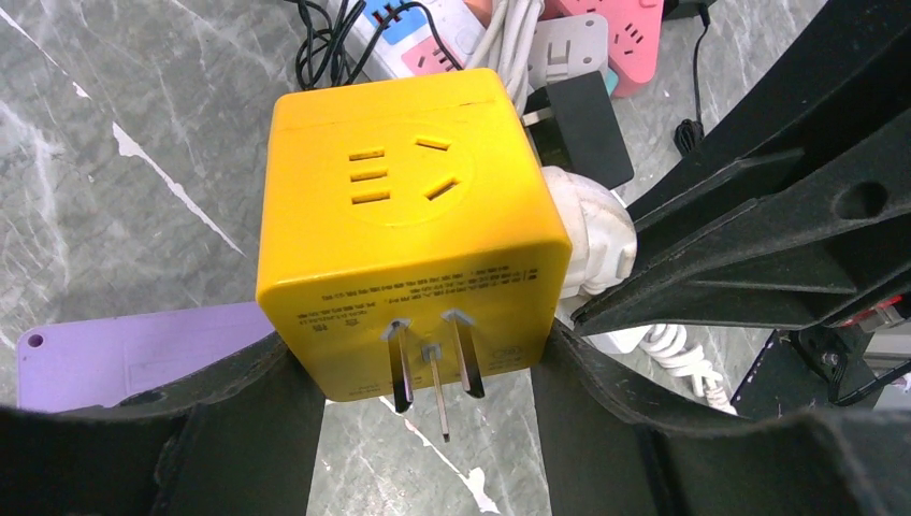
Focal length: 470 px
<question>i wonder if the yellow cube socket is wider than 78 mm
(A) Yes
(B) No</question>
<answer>B</answer>
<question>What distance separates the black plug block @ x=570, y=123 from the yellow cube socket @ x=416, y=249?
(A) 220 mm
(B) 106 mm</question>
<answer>A</answer>
